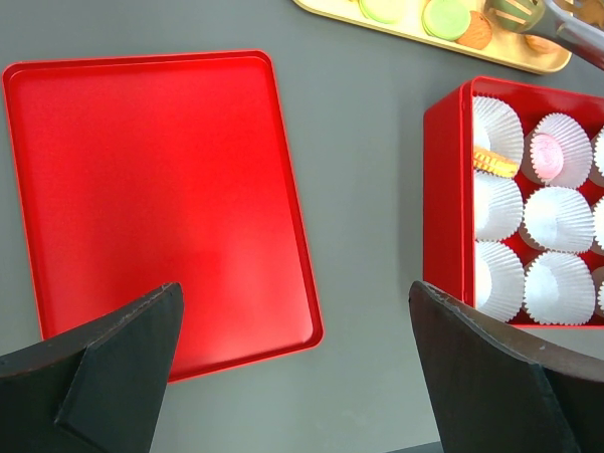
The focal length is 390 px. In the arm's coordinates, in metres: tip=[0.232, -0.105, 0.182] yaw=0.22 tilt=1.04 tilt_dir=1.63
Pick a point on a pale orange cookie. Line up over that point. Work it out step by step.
Pale orange cookie: at (478, 35)
Spot straight below the gripper: (243, 295)
Gap right in the picture ≈ 0.222 m
Gap up in the picture ≈ 0.251 m
Picture right, in the arm's axes = (cos(yaw), sin(yaw)) = (cos(0.22), sin(0.22)) = (0.976, 0.218)
Picture up, in the arm's axes = (-sin(yaw), cos(yaw)) = (-0.218, 0.976)
Move = gap right × picture right + gap up × picture up = 0.222 × (0.976, 0.218) + 0.251 × (-0.218, 0.976) = (0.162, 0.293) m
Goal = tip + move = (0.232, -0.105) + (0.162, 0.293) = (0.394, 0.188) m
Distance to move = √(0.162² + 0.293²) = 0.335 m
Lined up already (within 0.02 m)? 0.335 ≥ 0.02, so no
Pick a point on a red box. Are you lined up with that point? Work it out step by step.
Red box: at (449, 223)
Spot straight below the gripper: (243, 295)
Gap right in the picture ≈ 0.163 m
Gap up in the picture ≈ 0.058 m
Picture right, in the arm's axes = (cos(yaw), sin(yaw)) = (cos(0.22), sin(0.22)) = (0.976, 0.218)
Picture up, in the arm's axes = (-sin(yaw), cos(yaw)) = (-0.218, 0.976)
Move = gap right × picture right + gap up × picture up = 0.163 × (0.976, 0.218) + 0.058 × (-0.218, 0.976) = (0.146, 0.092) m
Goal = tip + move = (0.232, -0.105) + (0.146, 0.092) = (0.378, -0.013) m
Distance to move = √(0.146² + 0.092²) = 0.173 m
Lined up (within 0.02 m)? 0.173 ≥ 0.02, so no
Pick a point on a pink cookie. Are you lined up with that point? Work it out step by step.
Pink cookie: at (547, 158)
Spot straight below the gripper: (243, 295)
Gap right in the picture ≈ 0.274 m
Gap up in the picture ≈ 0.125 m
Picture right, in the arm's axes = (cos(yaw), sin(yaw)) = (cos(0.22), sin(0.22)) = (0.976, 0.218)
Picture up, in the arm's axes = (-sin(yaw), cos(yaw)) = (-0.218, 0.976)
Move = gap right × picture right + gap up × picture up = 0.274 × (0.976, 0.218) + 0.125 × (-0.218, 0.976) = (0.240, 0.182) m
Goal = tip + move = (0.232, -0.105) + (0.240, 0.182) = (0.472, 0.077) m
Distance to move = √(0.240² + 0.182²) = 0.301 m
Lined up (within 0.02 m)? 0.301 ≥ 0.02, so no
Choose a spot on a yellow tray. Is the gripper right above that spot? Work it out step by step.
Yellow tray: at (507, 49)
Spot straight below the gripper: (243, 295)
Gap right in the picture ≈ 0.261 m
Gap up in the picture ≈ 0.246 m
Picture right, in the arm's axes = (cos(yaw), sin(yaw)) = (cos(0.22), sin(0.22)) = (0.976, 0.218)
Picture up, in the arm's axes = (-sin(yaw), cos(yaw)) = (-0.218, 0.976)
Move = gap right × picture right + gap up × picture up = 0.261 × (0.976, 0.218) + 0.246 × (-0.218, 0.976) = (0.201, 0.297) m
Goal = tip + move = (0.232, -0.105) + (0.201, 0.297) = (0.433, 0.192) m
Distance to move = √(0.201² + 0.297²) = 0.359 m
Lined up (within 0.02 m)? 0.359 ≥ 0.02, so no
